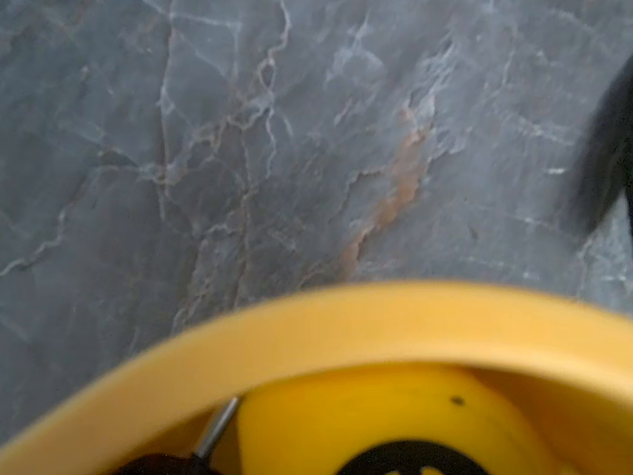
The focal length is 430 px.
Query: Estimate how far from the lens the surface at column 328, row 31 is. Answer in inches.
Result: The depth is 3.9 inches.
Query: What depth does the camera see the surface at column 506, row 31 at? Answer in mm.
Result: It's about 97 millimeters away.
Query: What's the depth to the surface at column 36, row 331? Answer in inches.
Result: Maybe 3.9 inches.
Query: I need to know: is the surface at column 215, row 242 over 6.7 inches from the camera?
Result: no
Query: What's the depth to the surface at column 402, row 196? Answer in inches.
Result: 3.8 inches or so.
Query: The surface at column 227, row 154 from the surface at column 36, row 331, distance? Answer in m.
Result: Roughly 0.058 meters.
